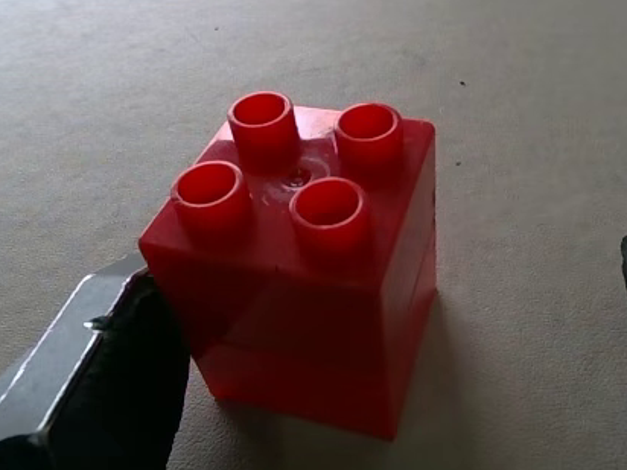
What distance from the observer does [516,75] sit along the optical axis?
152 mm

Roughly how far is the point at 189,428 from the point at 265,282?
0.039 metres

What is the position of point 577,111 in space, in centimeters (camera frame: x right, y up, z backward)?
(6.3, 3.0, -13.9)

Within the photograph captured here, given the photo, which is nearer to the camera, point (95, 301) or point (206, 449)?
point (95, 301)

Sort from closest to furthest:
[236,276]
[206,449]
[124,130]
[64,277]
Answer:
1. [236,276]
2. [206,449]
3. [64,277]
4. [124,130]

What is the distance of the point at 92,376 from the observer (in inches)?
2.63

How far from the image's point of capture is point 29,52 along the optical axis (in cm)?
19.6

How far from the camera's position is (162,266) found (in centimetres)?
7.7

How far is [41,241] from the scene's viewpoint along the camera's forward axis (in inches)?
5.14

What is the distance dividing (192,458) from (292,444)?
0.015 metres

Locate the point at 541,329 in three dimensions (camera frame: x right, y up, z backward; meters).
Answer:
(0.038, -0.016, -0.101)

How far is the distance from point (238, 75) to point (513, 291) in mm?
100

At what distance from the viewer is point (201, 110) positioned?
160 millimetres

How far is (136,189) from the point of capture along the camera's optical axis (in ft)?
0.457

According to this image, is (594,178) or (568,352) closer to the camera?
(568,352)

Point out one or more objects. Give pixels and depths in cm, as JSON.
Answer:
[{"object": "red cube", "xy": [294, 259], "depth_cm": 7.1}]

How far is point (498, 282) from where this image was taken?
0.356ft

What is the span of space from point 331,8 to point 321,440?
0.141 meters
